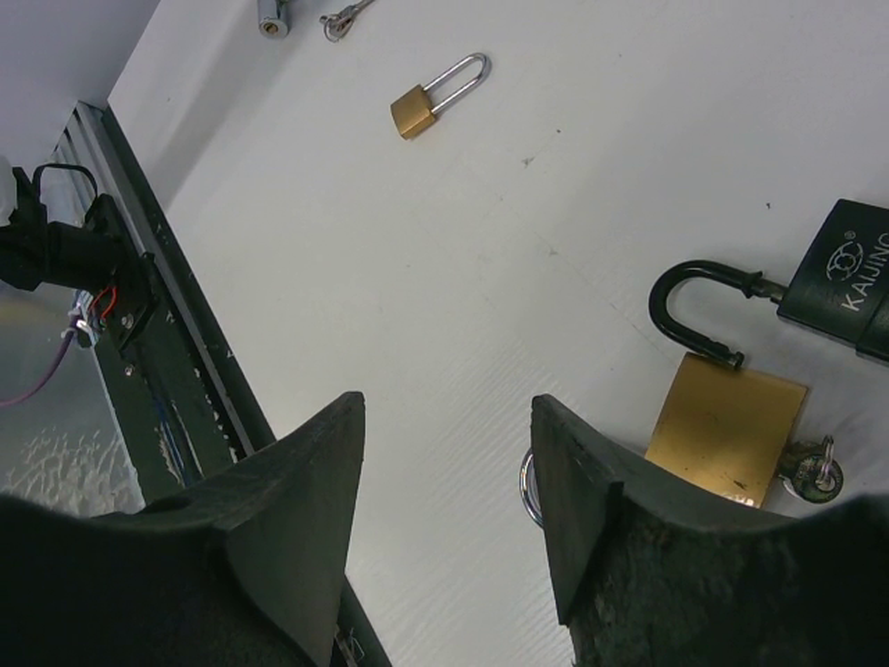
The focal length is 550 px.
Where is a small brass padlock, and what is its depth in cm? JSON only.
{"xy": [414, 111], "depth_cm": 36.5}
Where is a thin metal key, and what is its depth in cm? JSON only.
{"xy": [338, 24], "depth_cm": 43.3}
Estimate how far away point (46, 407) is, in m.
0.63
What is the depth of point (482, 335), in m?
0.32
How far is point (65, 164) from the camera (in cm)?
70.2
